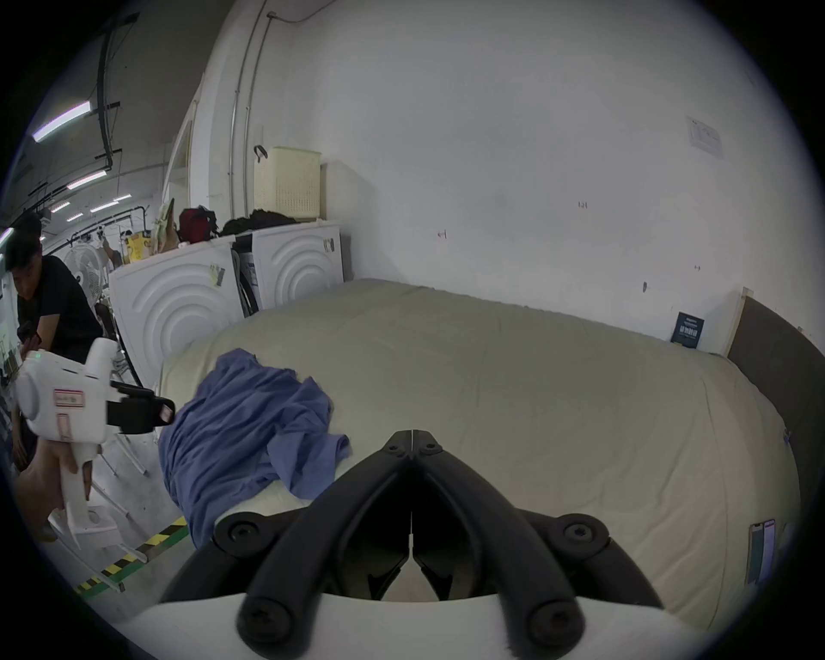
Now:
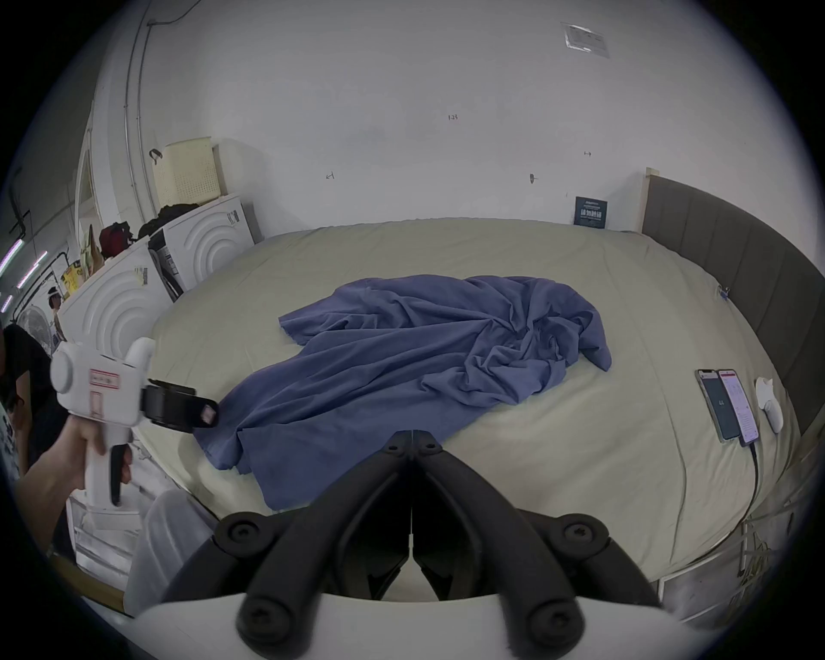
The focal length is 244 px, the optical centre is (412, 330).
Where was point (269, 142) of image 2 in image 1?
[382, 179]
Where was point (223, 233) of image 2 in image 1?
[315, 258]
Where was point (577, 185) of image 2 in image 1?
[681, 299]
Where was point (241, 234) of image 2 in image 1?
[333, 266]
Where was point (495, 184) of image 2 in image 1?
[609, 286]
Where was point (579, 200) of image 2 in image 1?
[681, 316]
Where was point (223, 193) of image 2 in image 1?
[322, 216]
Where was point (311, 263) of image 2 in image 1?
[422, 340]
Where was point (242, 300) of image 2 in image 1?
[335, 362]
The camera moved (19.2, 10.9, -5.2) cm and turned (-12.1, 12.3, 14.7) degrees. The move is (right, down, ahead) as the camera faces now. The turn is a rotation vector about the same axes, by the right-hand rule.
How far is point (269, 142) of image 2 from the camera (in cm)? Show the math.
In image 1: (382, 179)
Lens distortion: too large to triangulate
Depth by eye ≈ 98.4 cm
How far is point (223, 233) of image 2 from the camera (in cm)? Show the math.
In image 1: (315, 258)
Lens distortion: too large to triangulate
Depth by eye ≈ 104.5 cm
